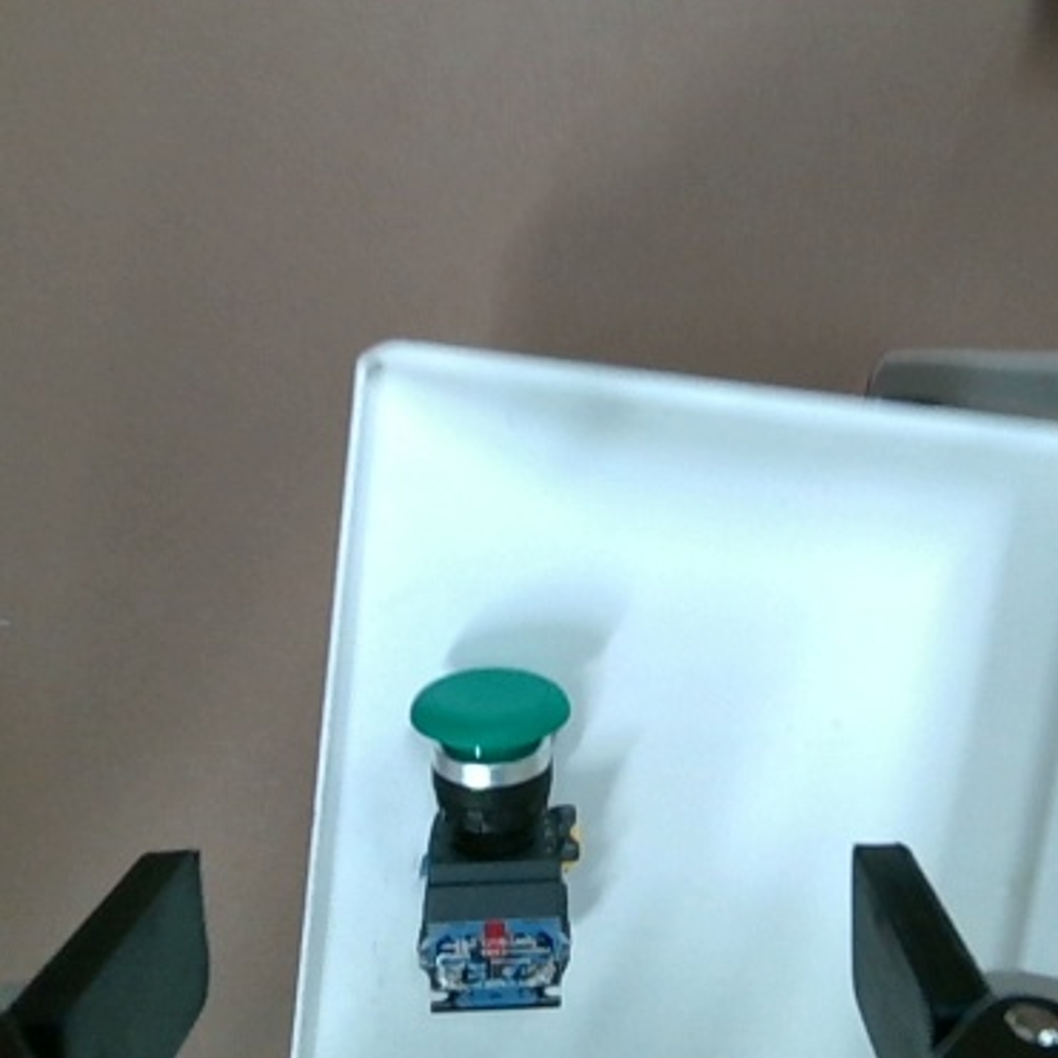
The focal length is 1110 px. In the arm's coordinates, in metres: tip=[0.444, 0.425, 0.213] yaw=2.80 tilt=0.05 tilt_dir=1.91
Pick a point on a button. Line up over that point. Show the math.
Button: pixel (486, 836)
Going straight down, the gripper lands at: (537, 619)
Offset right in the picture ≈ -0.014 m
Offset up in the picture ≈ -0.048 m
Picture right, in the arm's axes = (cos(yaw), sin(yaw)) = (cos(2.80), sin(2.80)) = (-0.942, 0.335)
Picture up, in the arm's axes = (-sin(yaw), cos(yaw)) = (-0.335, -0.942)
Move = offset right × picture right + offset up × picture up = -0.014 × (-0.942, 0.335) + (-0.048) × (-0.335, -0.942) = (0.029, 0.041) m
New position = tip + move = (0.444, 0.425) + (0.029, 0.041) = (0.473, 0.466) m
Length of the move = √(0.029² + 0.041²) = 0.050 m
Lined up to begin with (within 0.02 m)? 0.050 ≥ 0.02, so no
